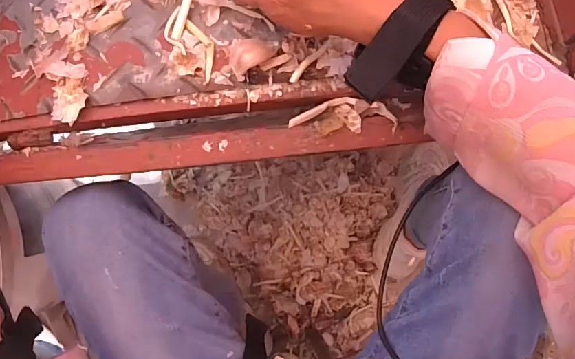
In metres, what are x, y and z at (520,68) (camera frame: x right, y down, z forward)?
(0.128, -0.057, 0.200)

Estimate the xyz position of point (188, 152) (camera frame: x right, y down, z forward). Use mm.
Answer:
(-75, -20, 317)

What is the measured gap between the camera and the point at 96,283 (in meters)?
0.308

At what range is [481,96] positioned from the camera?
0.212m

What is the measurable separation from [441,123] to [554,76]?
0.258 feet

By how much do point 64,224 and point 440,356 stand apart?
334 mm

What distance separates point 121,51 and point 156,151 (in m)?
0.089

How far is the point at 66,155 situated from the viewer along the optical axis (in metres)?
0.306

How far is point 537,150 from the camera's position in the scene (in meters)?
0.205

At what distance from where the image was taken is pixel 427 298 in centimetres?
34.2

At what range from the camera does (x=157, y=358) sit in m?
0.324

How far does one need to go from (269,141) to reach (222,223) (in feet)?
1.363

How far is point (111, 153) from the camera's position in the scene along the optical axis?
0.309 metres

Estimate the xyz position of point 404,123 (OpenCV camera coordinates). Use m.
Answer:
(0.096, -0.044, 0.336)

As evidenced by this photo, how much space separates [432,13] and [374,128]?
5.23 inches

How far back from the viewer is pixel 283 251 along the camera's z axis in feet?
2.180

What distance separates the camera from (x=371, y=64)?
0.217 metres
